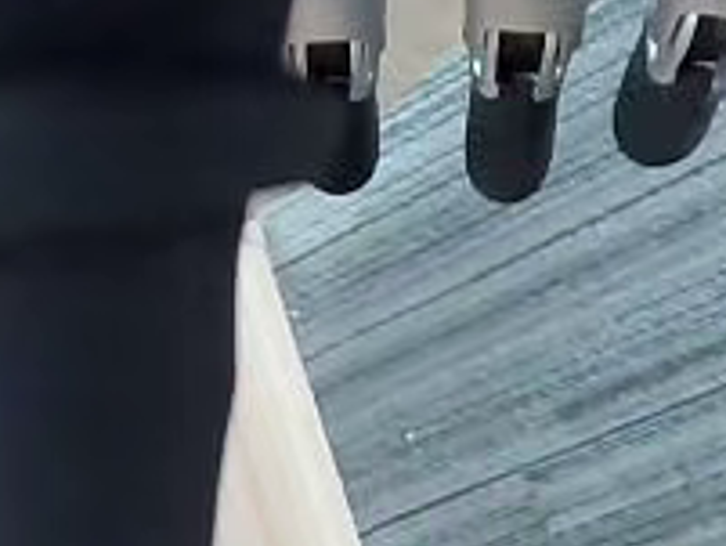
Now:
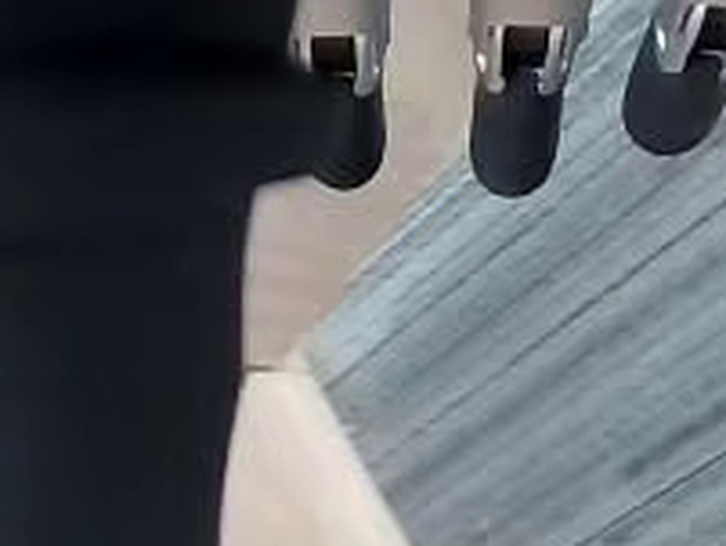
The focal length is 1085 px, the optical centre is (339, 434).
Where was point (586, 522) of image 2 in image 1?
[512, 454]
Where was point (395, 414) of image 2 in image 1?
[344, 308]
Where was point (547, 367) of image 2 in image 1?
[503, 291]
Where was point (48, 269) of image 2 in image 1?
on the gripper
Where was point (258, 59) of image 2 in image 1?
on the gripper
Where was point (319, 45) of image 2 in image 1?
on the gripper
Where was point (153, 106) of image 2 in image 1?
on the gripper
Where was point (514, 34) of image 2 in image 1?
on the gripper
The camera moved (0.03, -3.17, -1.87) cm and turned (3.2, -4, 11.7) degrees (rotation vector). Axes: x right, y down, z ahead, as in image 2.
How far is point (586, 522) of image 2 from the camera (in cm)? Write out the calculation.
Match in image 1: (512, 454)
Lens distortion: small
Corrected for the turn = (512, 454) rotated by (-3.2, 4, -11.7) degrees = (597, 471)
Parallax in y = 471 − 522 = -51 px
Pixels from centre = 471 − 434 = 37 px
Depth = (focal length × move down − pixels from centre × move ahead) ÷ parallax = (1085 × (-3.17) − 37 × (-1.87)) ÷ (-51) = (-3439.45 − (-69.19)) ÷ (-51) = -3370.26 ÷ (-51) = 66.1 cm
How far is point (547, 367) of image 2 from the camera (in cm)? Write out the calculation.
Match in image 1: (503, 291)
Lens distortion: small
Corrected for the turn = (503, 291) rotated by (-3.2, 4, -11.7) degrees = (553, 312)
Parallax in y = 312 − 367 = -55 px
Pixels from centre = 312 − 434 = -122 px
Depth = (focal length × move down − pixels from centre × move ahead) ÷ parallax = (1085 × (-3.17) − (-122) × (-1.87)) ÷ (-55) = (-3439.45 − 228.14) ÷ (-55) = -3667.59 ÷ (-55) = 66.7 cm
